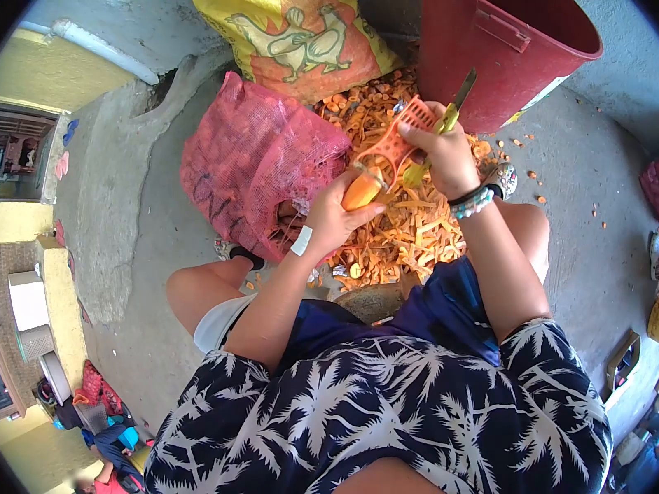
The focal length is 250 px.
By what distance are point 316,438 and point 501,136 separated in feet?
3.101

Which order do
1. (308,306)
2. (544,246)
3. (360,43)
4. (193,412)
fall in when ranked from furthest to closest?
1. (360,43)
2. (308,306)
3. (544,246)
4. (193,412)

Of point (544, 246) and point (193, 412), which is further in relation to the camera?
point (544, 246)

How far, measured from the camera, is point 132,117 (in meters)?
1.004

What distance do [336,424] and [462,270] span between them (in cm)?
27.8

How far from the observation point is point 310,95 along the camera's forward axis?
689 millimetres

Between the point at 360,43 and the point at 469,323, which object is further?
the point at 360,43

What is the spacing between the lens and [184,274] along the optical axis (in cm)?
43.6

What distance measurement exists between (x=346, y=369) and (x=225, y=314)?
25.1cm

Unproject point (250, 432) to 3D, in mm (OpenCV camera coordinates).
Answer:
(-59, 138, 144)

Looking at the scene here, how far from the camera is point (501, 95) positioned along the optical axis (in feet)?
1.329

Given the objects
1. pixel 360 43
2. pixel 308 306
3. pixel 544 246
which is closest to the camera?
pixel 544 246

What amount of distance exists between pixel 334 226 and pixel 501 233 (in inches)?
7.97

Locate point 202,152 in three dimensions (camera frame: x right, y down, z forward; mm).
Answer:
(-404, -301, 695)

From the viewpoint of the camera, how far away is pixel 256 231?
653 millimetres

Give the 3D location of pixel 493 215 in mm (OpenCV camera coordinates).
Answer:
(182, -35, 239)

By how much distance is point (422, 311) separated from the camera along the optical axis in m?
0.366

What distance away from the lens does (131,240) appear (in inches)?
40.27

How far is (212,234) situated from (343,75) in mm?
716

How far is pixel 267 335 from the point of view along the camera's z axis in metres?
0.299

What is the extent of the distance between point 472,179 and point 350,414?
0.257 m

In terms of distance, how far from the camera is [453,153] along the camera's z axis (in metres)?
0.229
